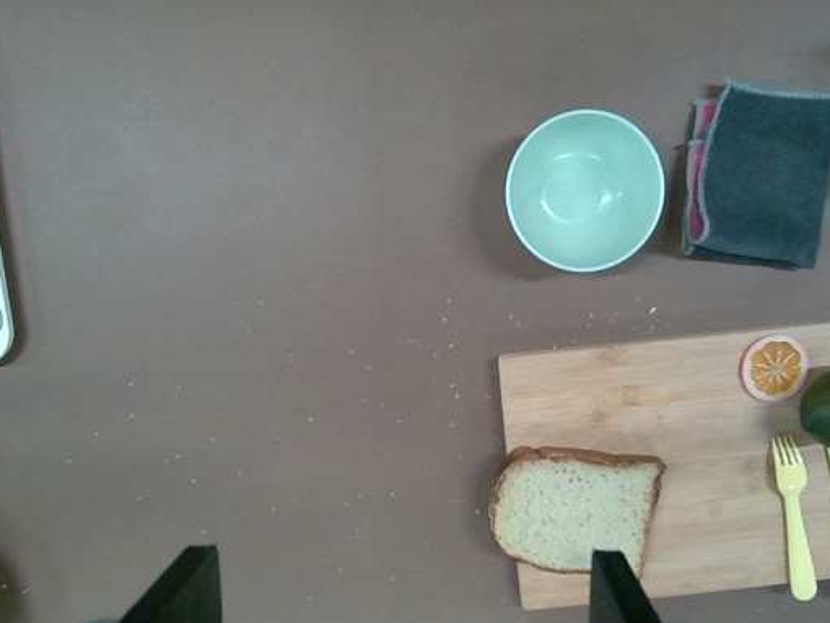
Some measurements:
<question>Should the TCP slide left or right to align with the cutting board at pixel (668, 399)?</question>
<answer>right</answer>
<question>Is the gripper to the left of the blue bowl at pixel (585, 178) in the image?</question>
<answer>Yep.</answer>
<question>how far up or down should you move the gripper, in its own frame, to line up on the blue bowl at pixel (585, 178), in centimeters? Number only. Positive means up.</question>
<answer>14.7</answer>
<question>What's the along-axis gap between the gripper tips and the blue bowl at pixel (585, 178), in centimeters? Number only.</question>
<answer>36.3</answer>
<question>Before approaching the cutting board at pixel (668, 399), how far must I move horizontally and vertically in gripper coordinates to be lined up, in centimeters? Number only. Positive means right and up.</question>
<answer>[20.0, -3.9]</answer>
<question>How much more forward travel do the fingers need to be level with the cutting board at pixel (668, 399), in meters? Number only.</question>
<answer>0.375</answer>
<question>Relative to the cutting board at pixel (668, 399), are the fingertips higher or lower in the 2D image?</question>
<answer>Lower.</answer>
